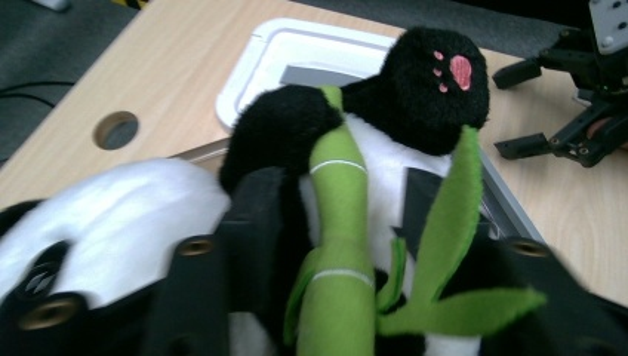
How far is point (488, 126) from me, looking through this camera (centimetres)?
It's 33.2 cm away.
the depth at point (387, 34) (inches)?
Around 15.3 in.
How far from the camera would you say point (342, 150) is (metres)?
About 0.100 m.
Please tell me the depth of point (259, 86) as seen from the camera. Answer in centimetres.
The camera is 35.3 cm from point (259, 86).
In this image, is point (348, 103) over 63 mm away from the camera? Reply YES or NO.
YES
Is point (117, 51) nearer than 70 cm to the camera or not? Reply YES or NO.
YES
